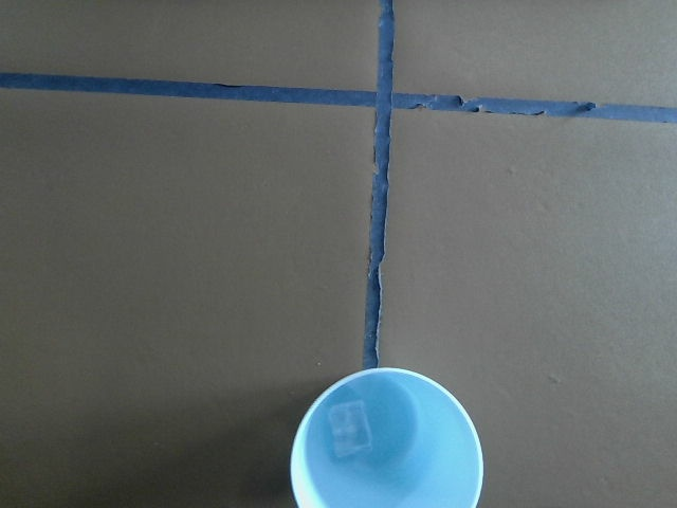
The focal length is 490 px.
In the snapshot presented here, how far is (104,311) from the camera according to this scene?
0.285 m

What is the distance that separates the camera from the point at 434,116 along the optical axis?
11.85 inches

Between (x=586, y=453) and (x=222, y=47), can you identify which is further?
(x=222, y=47)

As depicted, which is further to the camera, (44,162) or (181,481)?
(44,162)

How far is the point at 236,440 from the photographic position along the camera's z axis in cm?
27.6

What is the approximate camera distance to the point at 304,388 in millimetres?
280

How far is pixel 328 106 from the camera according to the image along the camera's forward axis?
0.988 ft

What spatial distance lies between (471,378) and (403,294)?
6.1 centimetres

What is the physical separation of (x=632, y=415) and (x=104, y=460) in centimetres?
30.2

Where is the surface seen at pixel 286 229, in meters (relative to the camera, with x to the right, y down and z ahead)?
(-0.032, -0.014, 0.292)

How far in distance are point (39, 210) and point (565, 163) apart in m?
0.318

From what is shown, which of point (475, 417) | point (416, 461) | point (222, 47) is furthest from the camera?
point (222, 47)

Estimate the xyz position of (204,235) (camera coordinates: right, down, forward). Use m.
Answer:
(-0.080, -0.010, 0.291)

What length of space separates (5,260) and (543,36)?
0.355 metres

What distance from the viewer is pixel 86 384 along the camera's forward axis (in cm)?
27.9

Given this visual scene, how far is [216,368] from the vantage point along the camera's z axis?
0.923ft

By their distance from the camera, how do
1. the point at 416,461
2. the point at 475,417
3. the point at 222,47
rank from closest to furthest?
the point at 416,461 → the point at 475,417 → the point at 222,47

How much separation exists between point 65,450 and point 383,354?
0.188 m

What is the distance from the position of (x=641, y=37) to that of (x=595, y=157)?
0.086m

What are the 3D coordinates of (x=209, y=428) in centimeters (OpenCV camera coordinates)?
(-7.4, 10.0, 27.7)

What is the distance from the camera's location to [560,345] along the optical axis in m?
0.285

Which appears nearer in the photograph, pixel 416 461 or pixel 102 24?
pixel 416 461

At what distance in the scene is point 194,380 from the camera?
0.920 feet
